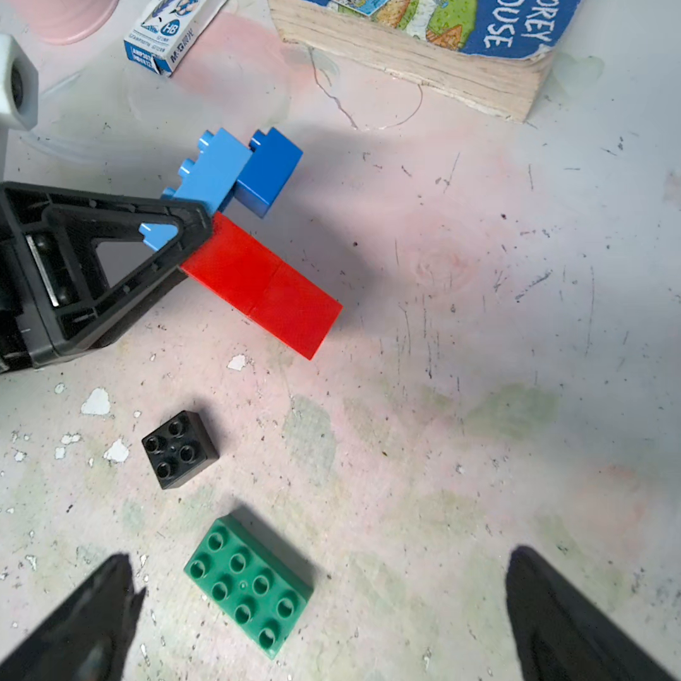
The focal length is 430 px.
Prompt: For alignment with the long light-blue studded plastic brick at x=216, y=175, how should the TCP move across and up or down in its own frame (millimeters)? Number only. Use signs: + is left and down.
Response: 45, -57

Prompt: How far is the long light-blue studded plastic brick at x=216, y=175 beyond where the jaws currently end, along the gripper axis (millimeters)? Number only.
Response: 141

